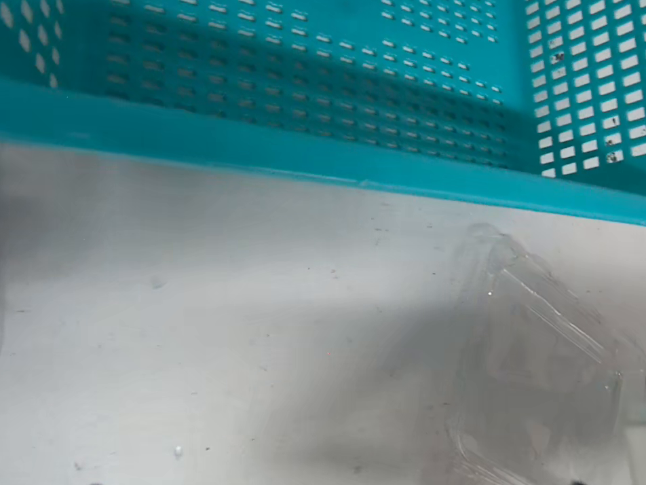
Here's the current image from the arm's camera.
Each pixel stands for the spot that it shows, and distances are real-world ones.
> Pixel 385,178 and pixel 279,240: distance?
around 0.104 m
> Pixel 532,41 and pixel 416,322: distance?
around 0.212 m
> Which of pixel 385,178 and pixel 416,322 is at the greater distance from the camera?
pixel 416,322
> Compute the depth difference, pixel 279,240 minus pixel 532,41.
around -0.088 m
